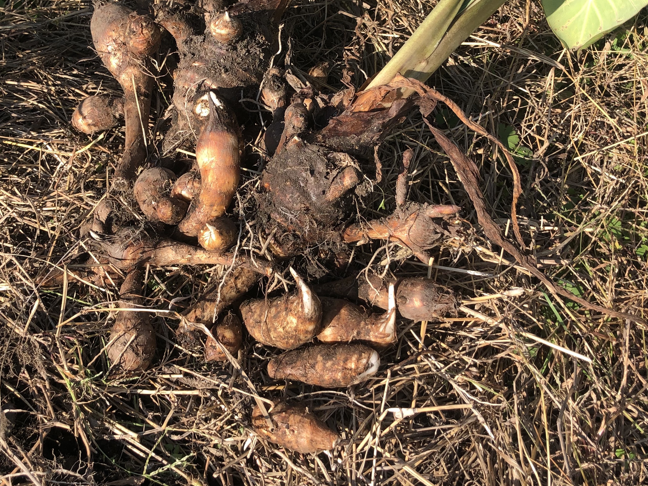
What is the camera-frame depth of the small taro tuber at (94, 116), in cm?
78.4
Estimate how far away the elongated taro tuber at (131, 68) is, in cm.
77.2
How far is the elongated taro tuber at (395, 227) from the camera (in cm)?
70.3
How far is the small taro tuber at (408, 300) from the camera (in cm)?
70.5
